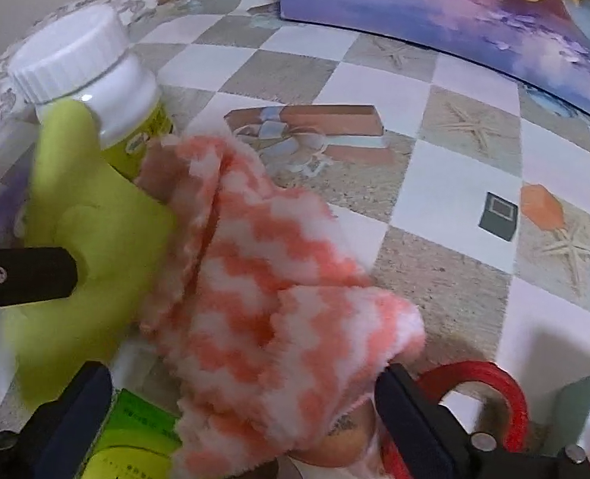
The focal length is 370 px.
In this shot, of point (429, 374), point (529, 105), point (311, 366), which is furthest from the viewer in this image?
point (529, 105)

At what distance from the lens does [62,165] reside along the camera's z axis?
0.347 feet

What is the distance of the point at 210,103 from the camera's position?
0.742ft

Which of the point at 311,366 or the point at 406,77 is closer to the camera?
the point at 311,366

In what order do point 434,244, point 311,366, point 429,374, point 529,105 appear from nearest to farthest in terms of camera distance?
point 311,366 → point 429,374 → point 434,244 → point 529,105

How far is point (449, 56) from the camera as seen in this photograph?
0.24 meters

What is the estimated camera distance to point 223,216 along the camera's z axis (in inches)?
5.24

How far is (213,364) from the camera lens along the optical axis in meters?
0.11

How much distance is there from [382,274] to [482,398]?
0.230ft

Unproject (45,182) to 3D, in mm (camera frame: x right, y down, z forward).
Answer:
(-85, -21, 104)

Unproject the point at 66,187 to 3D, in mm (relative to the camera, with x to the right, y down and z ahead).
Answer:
(-78, -19, 108)

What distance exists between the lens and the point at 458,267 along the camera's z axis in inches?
6.12

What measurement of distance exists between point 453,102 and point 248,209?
0.17 metres

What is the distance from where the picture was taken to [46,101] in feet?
0.34

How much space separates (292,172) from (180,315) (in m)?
0.10

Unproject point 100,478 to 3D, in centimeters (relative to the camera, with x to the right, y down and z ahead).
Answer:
(-6.4, 8.3, 9.2)

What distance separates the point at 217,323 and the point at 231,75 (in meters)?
0.19

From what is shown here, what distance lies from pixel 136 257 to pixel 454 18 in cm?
27.3

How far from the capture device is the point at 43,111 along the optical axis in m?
0.11

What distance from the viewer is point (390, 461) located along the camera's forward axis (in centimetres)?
10.8

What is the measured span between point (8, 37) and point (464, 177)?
101.3 cm

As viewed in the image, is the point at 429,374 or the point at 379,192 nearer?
the point at 429,374

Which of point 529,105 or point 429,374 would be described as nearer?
point 429,374
